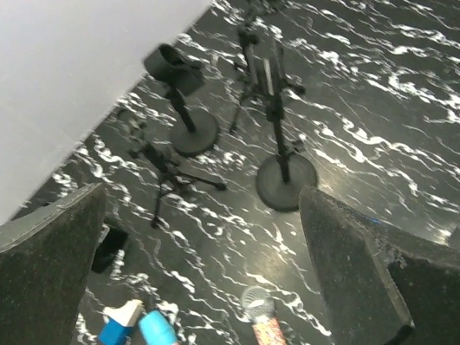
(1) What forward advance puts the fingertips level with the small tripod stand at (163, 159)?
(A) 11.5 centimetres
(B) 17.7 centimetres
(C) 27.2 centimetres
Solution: C
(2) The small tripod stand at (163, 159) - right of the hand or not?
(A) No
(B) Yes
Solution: A
